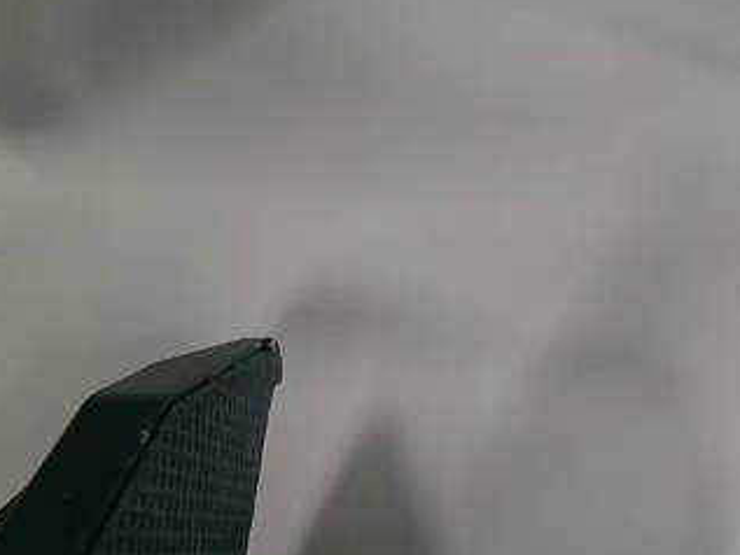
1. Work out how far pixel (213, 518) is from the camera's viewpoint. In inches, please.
About 3 inches.
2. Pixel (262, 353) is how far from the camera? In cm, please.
About 10 centimeters.
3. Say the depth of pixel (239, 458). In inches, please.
About 4 inches.
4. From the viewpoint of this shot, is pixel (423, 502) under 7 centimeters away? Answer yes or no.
No.
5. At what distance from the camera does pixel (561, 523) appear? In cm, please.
About 11 centimeters.
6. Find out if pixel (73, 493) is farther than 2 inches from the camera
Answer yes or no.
Yes.
